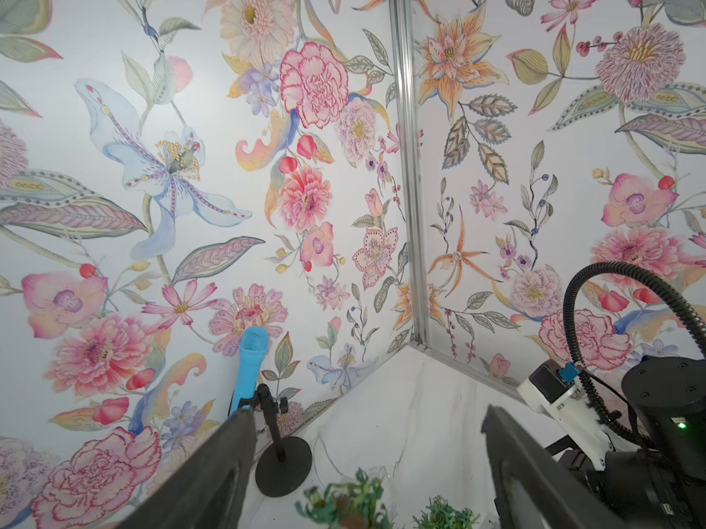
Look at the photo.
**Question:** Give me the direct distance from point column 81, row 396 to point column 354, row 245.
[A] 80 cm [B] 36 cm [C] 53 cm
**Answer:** [C]

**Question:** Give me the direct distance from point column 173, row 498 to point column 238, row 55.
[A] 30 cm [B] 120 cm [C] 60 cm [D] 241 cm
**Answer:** [C]

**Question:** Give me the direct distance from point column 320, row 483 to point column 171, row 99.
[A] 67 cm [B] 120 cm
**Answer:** [A]

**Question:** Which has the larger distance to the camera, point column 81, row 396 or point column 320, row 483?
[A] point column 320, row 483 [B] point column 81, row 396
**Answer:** [A]

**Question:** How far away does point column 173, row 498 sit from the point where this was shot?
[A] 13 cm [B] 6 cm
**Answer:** [B]

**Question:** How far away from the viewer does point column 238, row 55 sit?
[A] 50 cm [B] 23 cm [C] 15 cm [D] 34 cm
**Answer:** [A]

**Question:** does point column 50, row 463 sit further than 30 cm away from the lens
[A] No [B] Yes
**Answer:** [B]

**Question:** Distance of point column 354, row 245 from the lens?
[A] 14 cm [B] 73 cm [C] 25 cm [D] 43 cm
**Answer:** [B]

